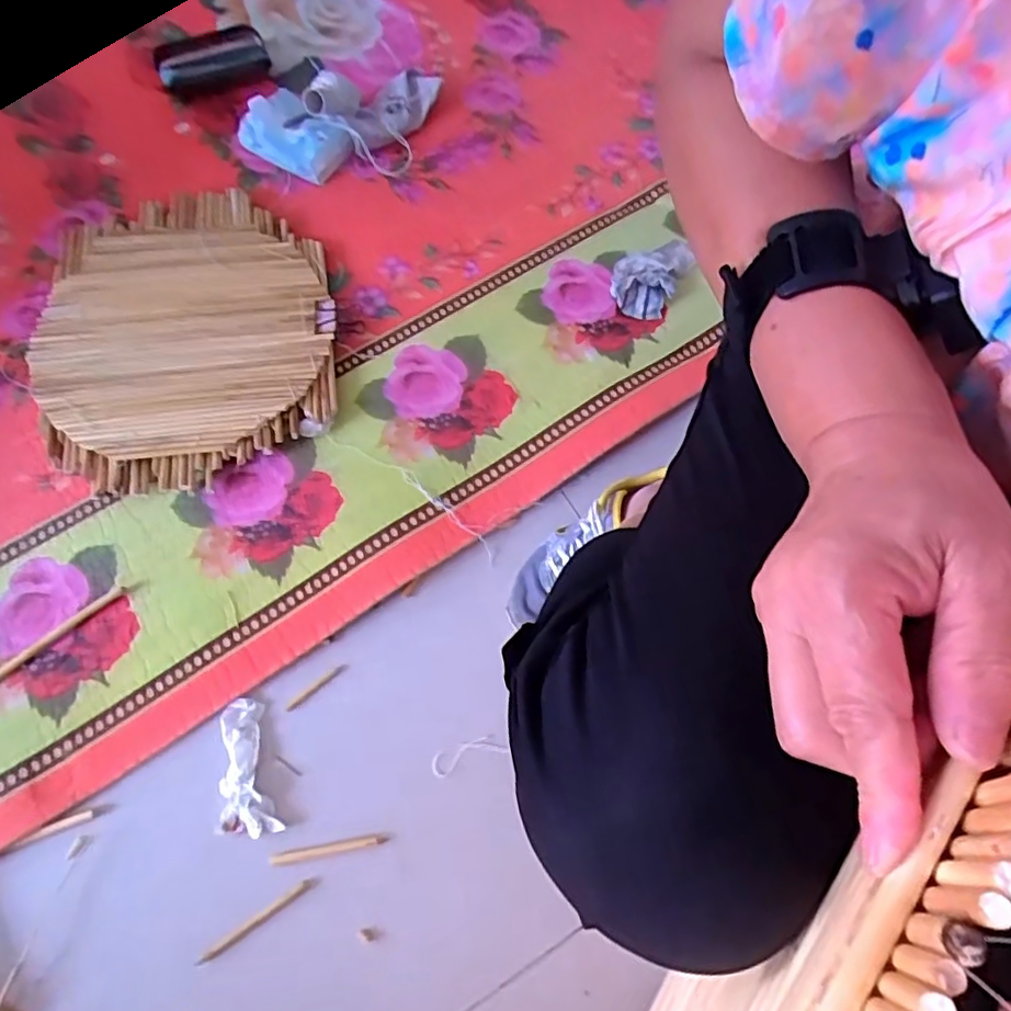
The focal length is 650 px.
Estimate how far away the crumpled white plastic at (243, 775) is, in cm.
59.5
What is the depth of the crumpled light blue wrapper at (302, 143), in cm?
83.5
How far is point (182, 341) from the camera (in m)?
0.740
